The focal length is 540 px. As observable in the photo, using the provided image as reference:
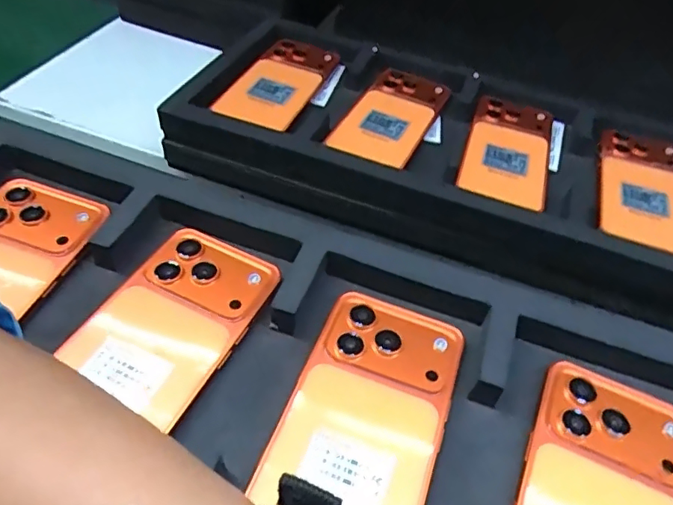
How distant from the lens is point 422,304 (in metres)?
0.32

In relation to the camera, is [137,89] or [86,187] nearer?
[86,187]

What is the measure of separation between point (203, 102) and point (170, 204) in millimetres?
188

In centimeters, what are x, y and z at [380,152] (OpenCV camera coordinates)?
(3.9, -8.8, 47.7)

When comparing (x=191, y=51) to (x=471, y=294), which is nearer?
(x=471, y=294)

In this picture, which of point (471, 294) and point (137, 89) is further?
point (137, 89)

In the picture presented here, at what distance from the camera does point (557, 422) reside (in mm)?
277

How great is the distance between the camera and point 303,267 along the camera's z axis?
12.13 inches

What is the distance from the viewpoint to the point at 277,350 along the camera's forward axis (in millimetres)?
300

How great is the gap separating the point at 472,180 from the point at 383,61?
0.18m

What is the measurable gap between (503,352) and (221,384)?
0.15 meters

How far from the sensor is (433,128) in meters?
0.52

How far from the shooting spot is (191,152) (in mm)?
486

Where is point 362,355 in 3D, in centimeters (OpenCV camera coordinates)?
(1.4, 5.6, 29.0)

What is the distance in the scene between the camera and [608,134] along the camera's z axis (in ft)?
1.71

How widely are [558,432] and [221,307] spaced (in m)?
0.19

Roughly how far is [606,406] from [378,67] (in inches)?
15.66

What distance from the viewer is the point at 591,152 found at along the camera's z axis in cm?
51.4

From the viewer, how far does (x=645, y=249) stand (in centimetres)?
41.4

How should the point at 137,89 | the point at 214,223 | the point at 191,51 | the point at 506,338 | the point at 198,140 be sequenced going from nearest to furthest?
1. the point at 506,338
2. the point at 214,223
3. the point at 198,140
4. the point at 191,51
5. the point at 137,89

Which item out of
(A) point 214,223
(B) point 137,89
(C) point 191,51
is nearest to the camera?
(A) point 214,223

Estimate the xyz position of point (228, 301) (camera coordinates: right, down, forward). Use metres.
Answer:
(-0.061, 0.028, 0.305)

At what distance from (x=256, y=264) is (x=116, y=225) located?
0.09m
